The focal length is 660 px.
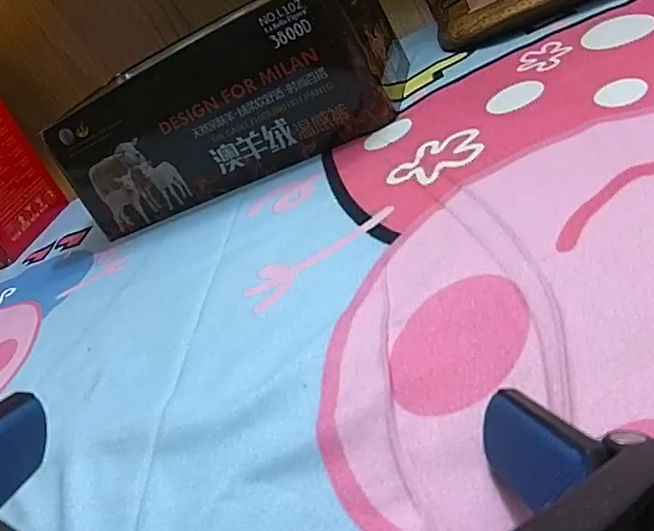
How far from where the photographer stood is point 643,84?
0.780 ft

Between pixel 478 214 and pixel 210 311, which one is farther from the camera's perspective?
pixel 210 311

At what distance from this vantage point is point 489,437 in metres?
0.144

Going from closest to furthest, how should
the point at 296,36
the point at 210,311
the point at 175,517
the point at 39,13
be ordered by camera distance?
the point at 175,517 → the point at 210,311 → the point at 296,36 → the point at 39,13

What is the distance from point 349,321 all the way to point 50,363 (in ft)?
0.545

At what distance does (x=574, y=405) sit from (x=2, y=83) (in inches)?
22.89

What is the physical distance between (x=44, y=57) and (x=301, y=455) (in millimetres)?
497

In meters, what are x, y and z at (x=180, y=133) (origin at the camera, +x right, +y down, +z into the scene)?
(-0.080, -0.072, 0.357)

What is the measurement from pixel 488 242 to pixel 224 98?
7.28 inches

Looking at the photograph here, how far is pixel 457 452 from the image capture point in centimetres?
15.4

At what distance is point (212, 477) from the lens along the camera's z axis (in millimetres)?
187

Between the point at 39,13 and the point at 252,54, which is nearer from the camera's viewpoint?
the point at 252,54

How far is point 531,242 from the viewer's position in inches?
7.92

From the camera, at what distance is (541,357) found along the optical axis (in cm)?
16.3

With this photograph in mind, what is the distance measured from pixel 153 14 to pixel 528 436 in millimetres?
503

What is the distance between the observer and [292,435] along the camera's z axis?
0.610ft

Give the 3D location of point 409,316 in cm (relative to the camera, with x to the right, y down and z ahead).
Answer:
(2.5, 1.5, 20.3)

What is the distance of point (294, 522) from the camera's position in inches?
6.29

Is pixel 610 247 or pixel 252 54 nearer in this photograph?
pixel 610 247

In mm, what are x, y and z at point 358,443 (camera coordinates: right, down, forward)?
(9, 46, 171)

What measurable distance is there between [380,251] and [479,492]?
0.115 m

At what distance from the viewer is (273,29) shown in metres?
0.318

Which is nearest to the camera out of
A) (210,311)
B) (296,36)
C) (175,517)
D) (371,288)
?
(175,517)
